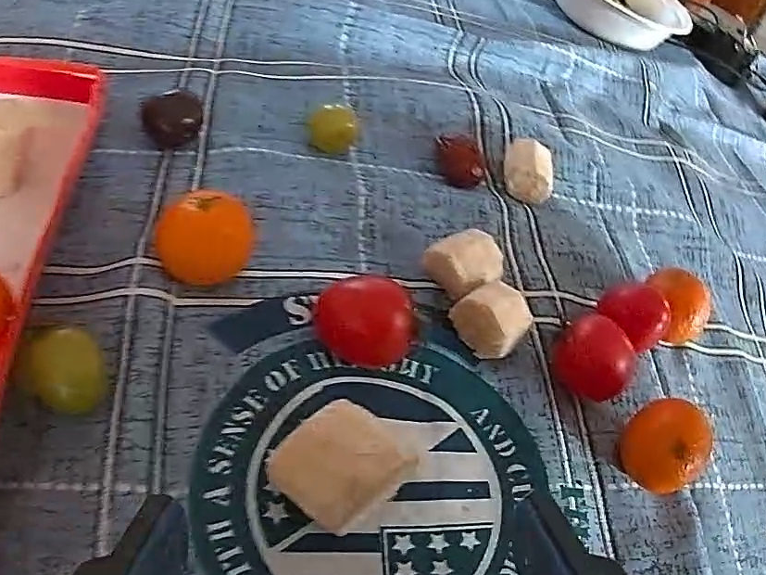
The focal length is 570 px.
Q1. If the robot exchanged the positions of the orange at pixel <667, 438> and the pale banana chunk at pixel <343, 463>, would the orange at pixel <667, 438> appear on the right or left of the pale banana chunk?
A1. left

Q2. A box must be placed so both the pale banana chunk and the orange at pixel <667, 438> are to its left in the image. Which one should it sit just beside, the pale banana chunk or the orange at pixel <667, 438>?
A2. the orange

